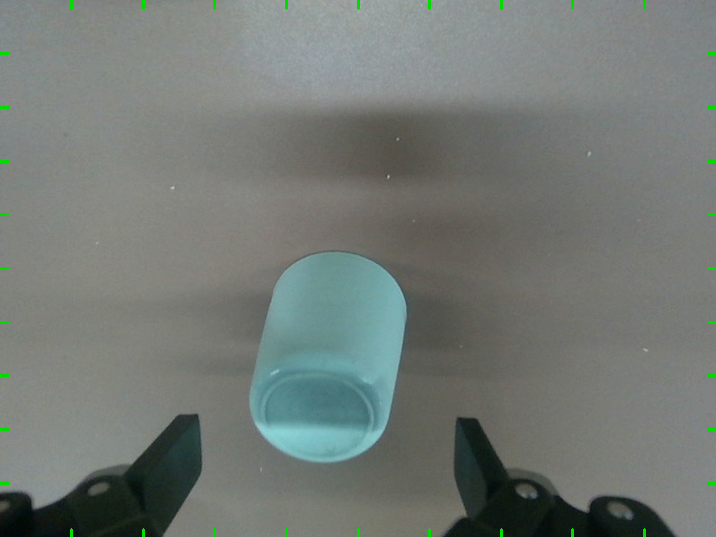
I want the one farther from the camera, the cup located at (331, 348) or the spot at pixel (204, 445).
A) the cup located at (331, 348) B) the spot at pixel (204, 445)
B)

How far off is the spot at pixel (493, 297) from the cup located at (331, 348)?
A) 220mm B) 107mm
B)

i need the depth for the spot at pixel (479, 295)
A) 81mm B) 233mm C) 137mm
B)

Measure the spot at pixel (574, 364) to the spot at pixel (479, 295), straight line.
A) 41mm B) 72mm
B)

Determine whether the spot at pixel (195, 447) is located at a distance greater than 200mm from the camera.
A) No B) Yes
A)

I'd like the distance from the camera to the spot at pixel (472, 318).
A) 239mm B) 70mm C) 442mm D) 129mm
A)

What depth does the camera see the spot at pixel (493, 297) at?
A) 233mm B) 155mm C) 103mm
A)

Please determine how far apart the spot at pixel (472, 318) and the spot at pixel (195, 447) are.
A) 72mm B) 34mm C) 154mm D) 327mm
C)

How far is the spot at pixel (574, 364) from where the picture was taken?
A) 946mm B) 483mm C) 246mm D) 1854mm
C)

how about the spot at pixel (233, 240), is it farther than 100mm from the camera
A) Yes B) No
A)

